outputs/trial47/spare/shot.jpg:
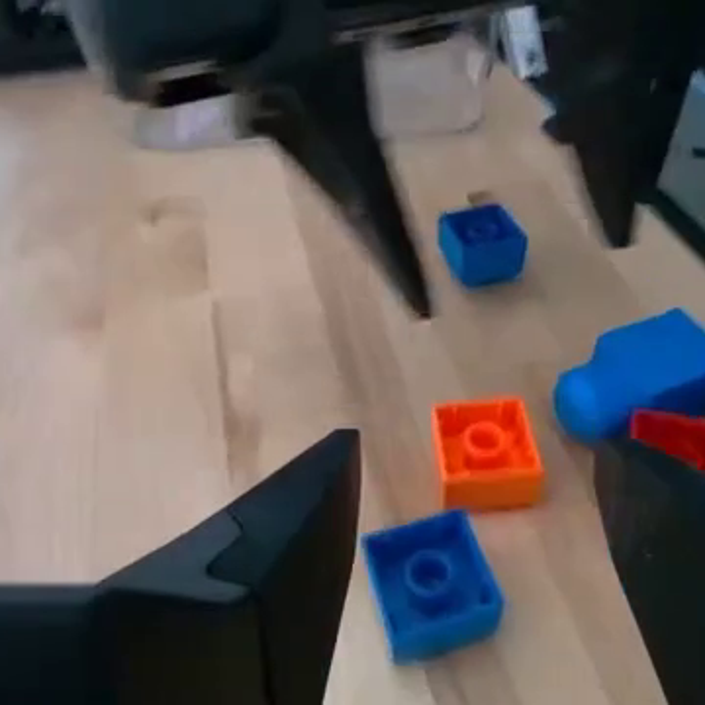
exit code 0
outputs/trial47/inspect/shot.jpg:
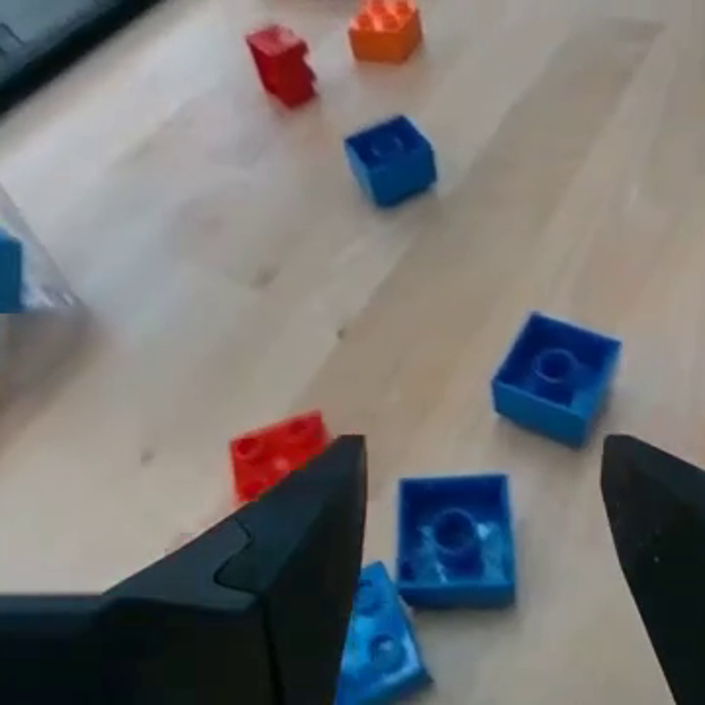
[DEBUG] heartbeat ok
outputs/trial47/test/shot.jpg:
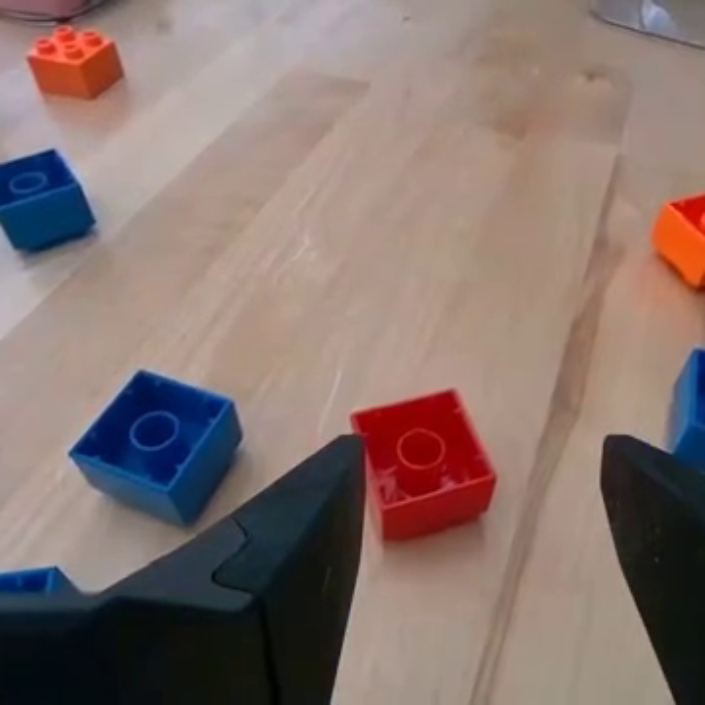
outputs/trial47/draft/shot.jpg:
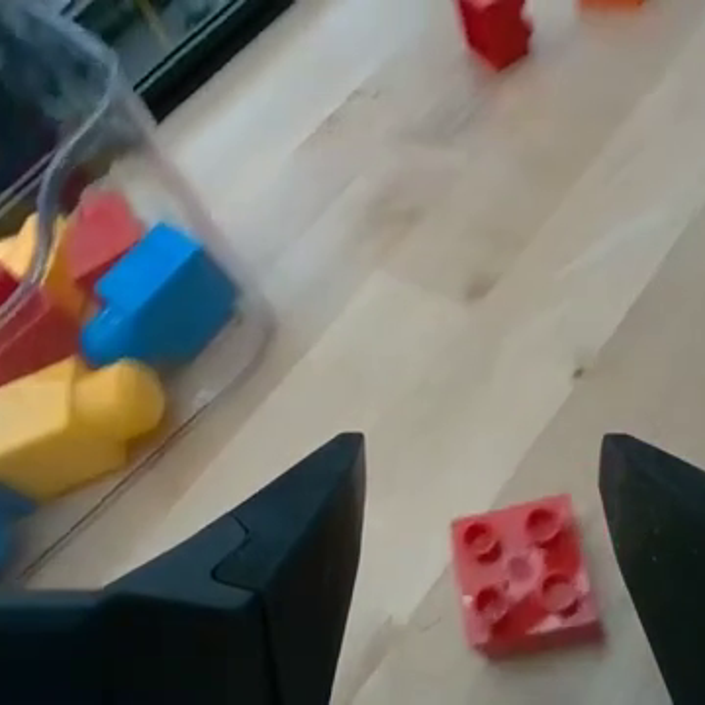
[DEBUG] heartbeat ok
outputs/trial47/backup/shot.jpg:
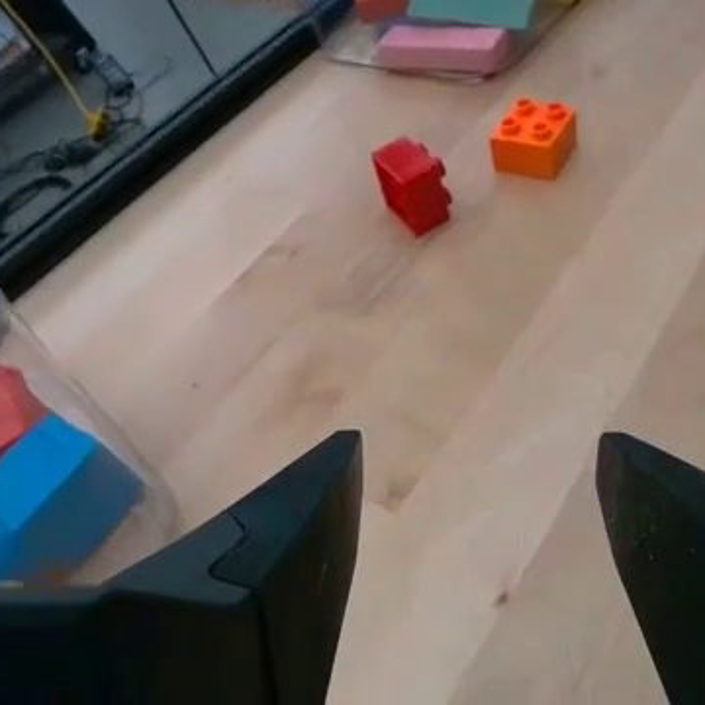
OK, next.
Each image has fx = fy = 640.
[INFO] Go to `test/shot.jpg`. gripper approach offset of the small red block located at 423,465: 0.066 metres
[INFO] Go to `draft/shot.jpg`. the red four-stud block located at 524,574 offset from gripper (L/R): Right 0.015 metres
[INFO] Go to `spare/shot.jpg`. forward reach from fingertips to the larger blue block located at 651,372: 0.109 metres
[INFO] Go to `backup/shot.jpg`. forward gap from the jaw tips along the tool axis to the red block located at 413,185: 0.194 metres
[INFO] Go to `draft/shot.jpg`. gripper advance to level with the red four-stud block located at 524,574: 0.032 metres
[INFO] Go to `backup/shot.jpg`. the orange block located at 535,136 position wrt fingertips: Right 0.042 metres, up 0.052 metres, forward 0.215 metres
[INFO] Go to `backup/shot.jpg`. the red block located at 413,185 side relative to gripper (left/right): Left
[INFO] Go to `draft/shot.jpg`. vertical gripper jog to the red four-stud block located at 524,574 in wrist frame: Down 0.048 metres
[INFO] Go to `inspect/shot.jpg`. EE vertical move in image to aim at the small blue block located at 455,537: Down
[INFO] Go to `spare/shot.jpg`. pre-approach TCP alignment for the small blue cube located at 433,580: Left 0.006 metres, down 0.068 metres
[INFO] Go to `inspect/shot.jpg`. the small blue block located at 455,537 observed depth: 0.180 metres
